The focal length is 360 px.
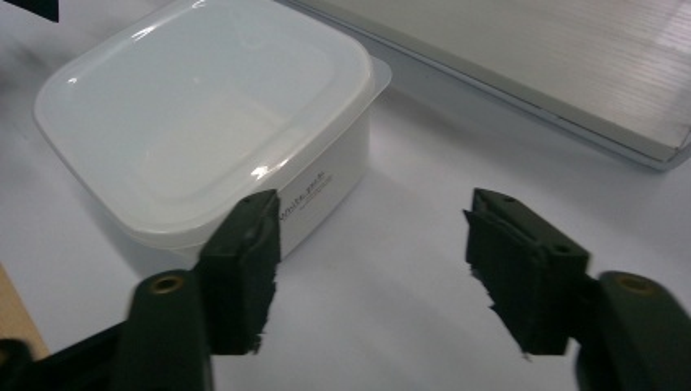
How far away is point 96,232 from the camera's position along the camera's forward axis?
18.9 centimetres

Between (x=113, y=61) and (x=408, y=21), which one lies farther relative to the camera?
(x=408, y=21)

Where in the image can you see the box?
(207, 123)

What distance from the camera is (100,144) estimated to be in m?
0.131

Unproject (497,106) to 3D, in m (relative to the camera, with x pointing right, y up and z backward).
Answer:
(0.089, 0.051, -0.204)

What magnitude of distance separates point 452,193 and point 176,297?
0.145 m

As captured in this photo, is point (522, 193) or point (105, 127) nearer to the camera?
point (105, 127)

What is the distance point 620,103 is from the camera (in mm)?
177

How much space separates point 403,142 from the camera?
199 mm

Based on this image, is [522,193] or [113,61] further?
[522,193]

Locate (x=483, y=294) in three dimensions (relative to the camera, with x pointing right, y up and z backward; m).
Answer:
(0.059, -0.042, -0.151)

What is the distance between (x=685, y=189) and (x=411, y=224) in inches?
5.08

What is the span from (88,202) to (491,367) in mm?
222

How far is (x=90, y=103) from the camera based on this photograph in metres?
0.141

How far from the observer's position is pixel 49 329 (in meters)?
0.164

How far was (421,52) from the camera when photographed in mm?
223

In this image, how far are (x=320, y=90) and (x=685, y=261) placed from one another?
0.551 ft

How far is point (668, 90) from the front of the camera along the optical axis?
0.585 feet
